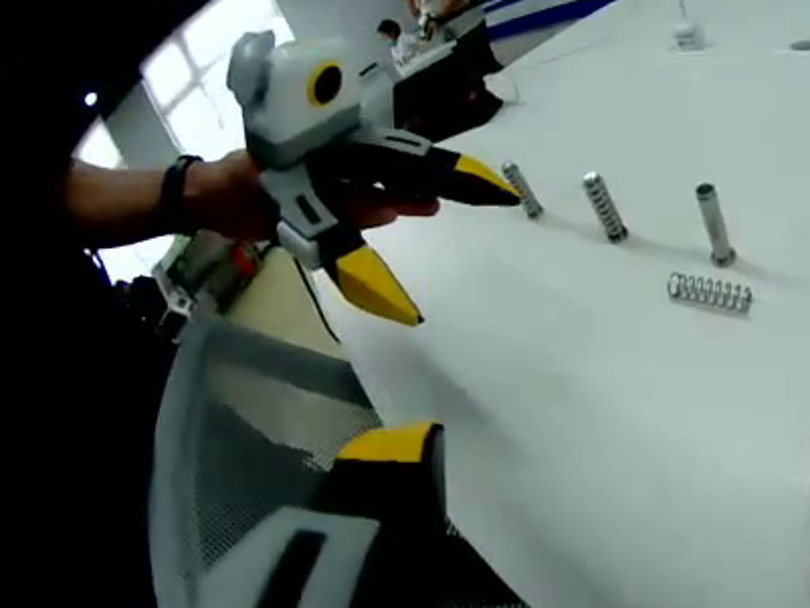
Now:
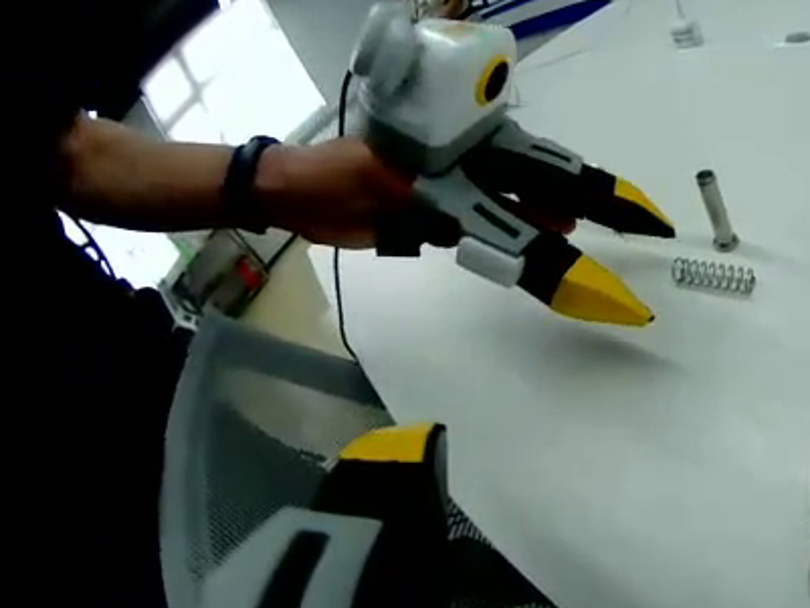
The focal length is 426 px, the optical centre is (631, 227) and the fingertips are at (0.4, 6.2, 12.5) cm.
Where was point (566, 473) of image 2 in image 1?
[559, 478]
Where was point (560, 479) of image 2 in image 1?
[551, 487]
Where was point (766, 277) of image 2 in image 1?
[763, 295]
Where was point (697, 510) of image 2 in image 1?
[689, 521]
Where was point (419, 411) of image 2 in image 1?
[410, 411]
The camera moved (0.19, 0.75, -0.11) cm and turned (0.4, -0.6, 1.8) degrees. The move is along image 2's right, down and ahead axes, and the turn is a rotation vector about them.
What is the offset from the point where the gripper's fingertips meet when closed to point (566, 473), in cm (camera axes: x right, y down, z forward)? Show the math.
In image 1: (559, 478)
Lens distortion: too large to triangulate
Depth by eye ≈ 19.5 cm
Right of the camera ≈ -3.4 cm
Down from the camera ≈ 12.9 cm
Offset = (right, down, depth) - fingertips = (-3.4, 12.9, 19.5) - (0.4, 6.2, 12.5) = (-3.8, 6.7, 7.0) cm
Would closing now pinch that exact spot? no
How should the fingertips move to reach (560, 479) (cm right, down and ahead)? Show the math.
In image 1: (551, 487)
Lens distortion: too large to triangulate
Depth by eye ≈ 19.4 cm
Right of the camera ≈ -3.7 cm
Down from the camera ≈ 13.3 cm
Offset = (right, down, depth) - fingertips = (-3.7, 13.3, 19.4) - (0.4, 6.2, 12.5) = (-4.1, 7.1, 6.9) cm
Would closing now pinch that exact spot? no
